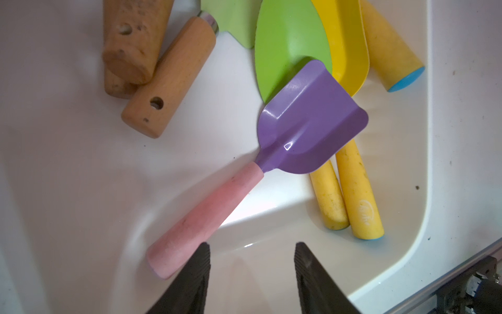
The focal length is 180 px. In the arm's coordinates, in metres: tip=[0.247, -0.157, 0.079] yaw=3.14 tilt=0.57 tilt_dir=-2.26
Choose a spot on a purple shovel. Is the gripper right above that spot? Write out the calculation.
Purple shovel: at (312, 118)
Spot straight below the gripper: (229, 220)
Offset right in the picture ≈ 0.075 m
Offset up in the picture ≈ 0.078 m
Picture right, in the arm's axes = (cos(yaw), sin(yaw)) = (cos(3.14), sin(3.14)) = (-1.000, 0.002)
Picture up, in the arm's axes = (-sin(yaw), cos(yaw)) = (-0.002, -1.000)
Move = offset right × picture right + offset up × picture up = 0.075 × (-1.000, 0.002) + 0.078 × (-0.002, -1.000) = (-0.075, -0.078) m
Target = tip + move = (0.247, -0.157) + (-0.075, -0.078) = (0.172, -0.235) m
Length of the move = √((-0.075)² + (-0.078)²) = 0.108 m
Lined up (within 0.02 m)? 0.108 ≥ 0.02, so no
